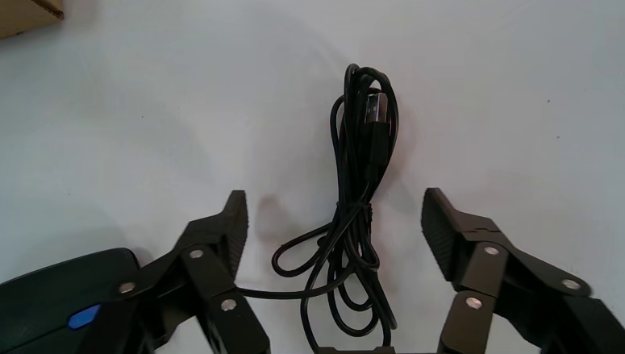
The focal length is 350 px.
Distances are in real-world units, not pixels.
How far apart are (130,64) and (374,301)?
7.91 inches

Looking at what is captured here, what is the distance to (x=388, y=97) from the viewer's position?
176 mm

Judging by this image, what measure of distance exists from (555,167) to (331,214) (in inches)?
4.63

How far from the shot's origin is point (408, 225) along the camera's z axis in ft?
0.614

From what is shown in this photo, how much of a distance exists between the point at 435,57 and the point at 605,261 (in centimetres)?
13.4

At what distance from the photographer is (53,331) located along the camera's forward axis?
17.1cm

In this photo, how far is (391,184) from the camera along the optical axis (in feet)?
0.623

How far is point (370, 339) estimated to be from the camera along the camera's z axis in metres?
0.187

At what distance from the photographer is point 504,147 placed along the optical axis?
0.182 m

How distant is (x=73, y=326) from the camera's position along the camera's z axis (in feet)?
0.564

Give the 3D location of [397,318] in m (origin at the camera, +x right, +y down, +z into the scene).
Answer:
(0.046, 0.076, 0.184)

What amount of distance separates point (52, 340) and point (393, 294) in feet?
0.566

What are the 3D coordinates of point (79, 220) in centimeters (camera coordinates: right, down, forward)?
(-14.3, 2.7, 21.5)

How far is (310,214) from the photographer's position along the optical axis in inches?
7.71

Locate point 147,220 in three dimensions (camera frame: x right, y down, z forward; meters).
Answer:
(-0.099, 0.026, 0.209)

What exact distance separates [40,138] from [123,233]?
0.085 metres

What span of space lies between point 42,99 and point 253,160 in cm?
14.7

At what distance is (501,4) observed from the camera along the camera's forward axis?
18.7 centimetres
